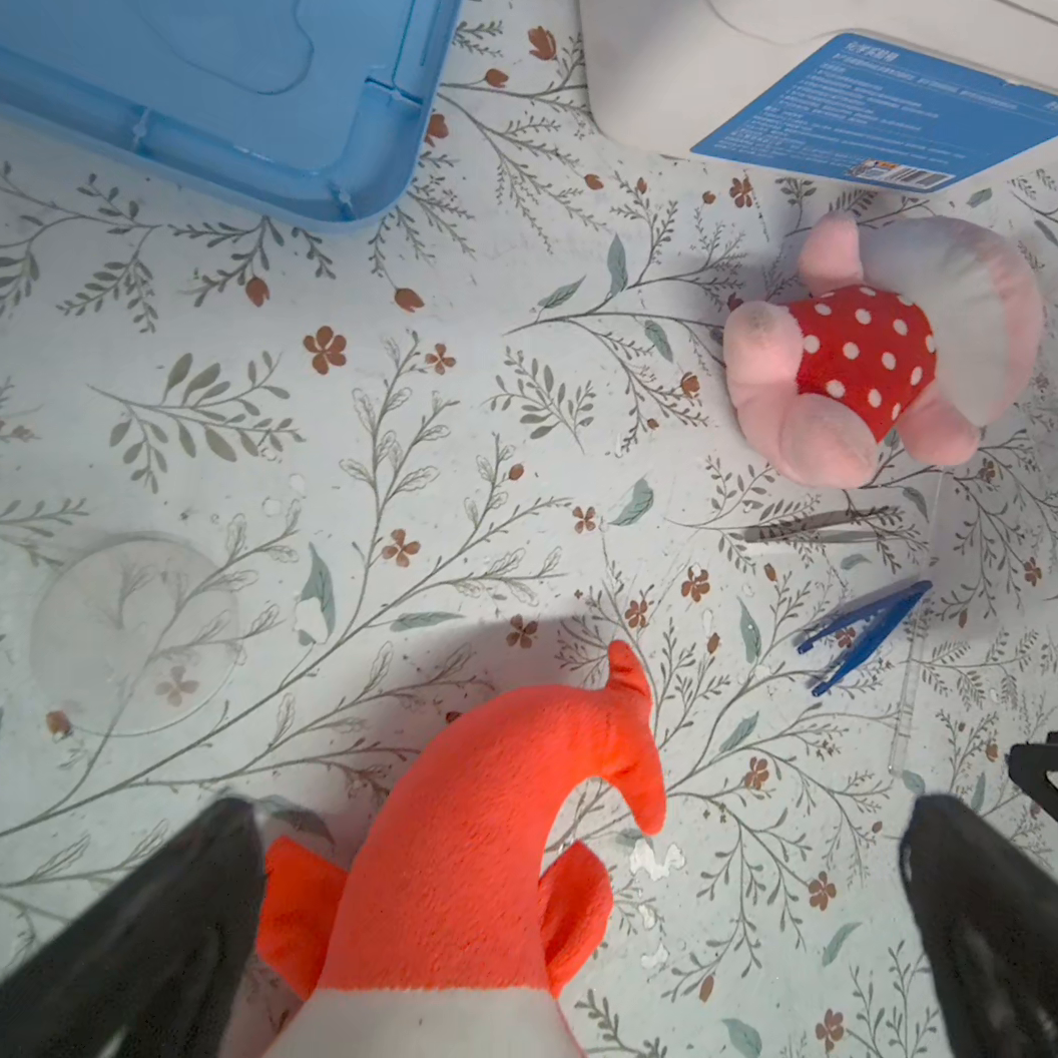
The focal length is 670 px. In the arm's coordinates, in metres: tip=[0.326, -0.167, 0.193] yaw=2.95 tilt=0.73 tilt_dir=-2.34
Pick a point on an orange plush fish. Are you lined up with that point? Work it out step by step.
Orange plush fish: at (433, 947)
Going straight down, the gripper lands at: (372, 650)
Offset right in the image ≈ 0.010 m
Offset up in the image ≈ -0.072 m
Image right, in the arm's axes = (cos(yaw), sin(yaw)) = (cos(2.95), sin(2.95)) = (-0.982, 0.190)
Image up, in the arm's axes = (-sin(yaw), cos(yaw)) = (-0.190, -0.982)
Move = offset right × image right + offset up × image up = 0.010 × (-0.982, 0.190) + (-0.072) × (-0.190, -0.982) = (0.004, 0.073) m
Target = tip + move = (0.326, -0.167) + (0.004, 0.073) = (0.330, -0.094) m
Length of the move = √(0.004² + 0.073²) = 0.073 m
Lined up (within 0.02 m)? 0.073 ≥ 0.02, so no
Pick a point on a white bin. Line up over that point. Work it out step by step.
White bin: at (887, 20)
Going straight down, the gripper lands at: (372, 650)
Offset right in the image ≈ 0.149 m
Offset up in the image ≈ 0.211 m
Image right, in the arm's axes = (cos(yaw), sin(yaw)) = (cos(2.95), sin(2.95)) = (-0.982, 0.190)
Image up, in the arm's axes = (-sin(yaw), cos(yaw)) = (-0.190, -0.982)
Move = offset right × image right + offset up × image up = 0.149 × (-0.982, 0.190) + 0.211 × (-0.190, -0.982) = (-0.186, -0.179) m
Target = tip + move = (0.326, -0.167) + (-0.186, -0.179) = (0.140, -0.346) m
Length of the move = √((-0.186)² + (-0.179)²) = 0.258 m
Lined up before moving (within 0.02 m)? 0.258 ≥ 0.02, so no
